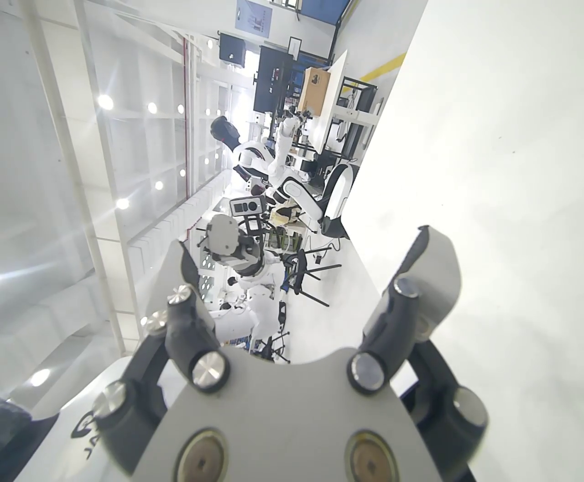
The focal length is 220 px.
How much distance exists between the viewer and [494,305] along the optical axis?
21.2 centimetres

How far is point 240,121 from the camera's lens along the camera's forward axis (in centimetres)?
532.8

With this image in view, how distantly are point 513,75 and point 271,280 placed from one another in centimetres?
47.5

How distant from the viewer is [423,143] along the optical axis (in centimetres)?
36.5

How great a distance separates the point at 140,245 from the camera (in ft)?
13.55

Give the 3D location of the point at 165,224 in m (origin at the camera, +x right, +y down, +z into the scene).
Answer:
(-3.016, -0.105, 4.729)

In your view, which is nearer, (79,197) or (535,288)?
(535,288)

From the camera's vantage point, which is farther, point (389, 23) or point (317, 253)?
point (317, 253)

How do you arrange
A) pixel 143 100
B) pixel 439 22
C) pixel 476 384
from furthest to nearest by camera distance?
pixel 143 100, pixel 439 22, pixel 476 384

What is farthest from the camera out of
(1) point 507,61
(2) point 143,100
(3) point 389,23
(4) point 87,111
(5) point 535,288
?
(2) point 143,100

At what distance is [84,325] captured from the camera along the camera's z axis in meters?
3.52

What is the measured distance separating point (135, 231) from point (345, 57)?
191.27 inches

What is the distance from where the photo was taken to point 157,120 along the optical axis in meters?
4.27

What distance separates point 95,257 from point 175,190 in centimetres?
241.7

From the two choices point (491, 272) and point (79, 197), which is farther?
point (79, 197)

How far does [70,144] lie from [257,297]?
3989mm

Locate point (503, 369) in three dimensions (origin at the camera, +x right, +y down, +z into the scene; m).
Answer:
(0.195, 0.133, 0.194)

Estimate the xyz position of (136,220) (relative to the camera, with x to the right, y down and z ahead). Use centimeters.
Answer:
(-331.9, -17.8, 422.8)

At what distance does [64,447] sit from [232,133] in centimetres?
181.0

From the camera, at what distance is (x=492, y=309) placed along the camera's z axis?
0.21 metres

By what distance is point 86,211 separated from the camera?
313.1 centimetres

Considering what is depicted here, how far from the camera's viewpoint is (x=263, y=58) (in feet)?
10.89

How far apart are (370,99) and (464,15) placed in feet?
6.94
